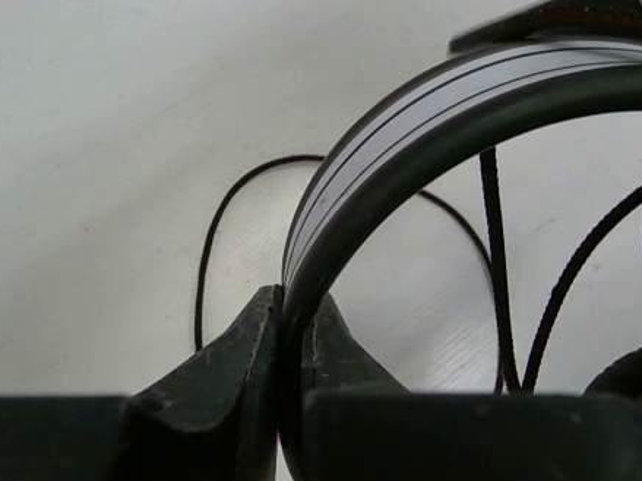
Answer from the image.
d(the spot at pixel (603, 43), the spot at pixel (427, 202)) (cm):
30
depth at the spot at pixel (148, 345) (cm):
37
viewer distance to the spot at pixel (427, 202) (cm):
42
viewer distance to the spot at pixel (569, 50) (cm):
12
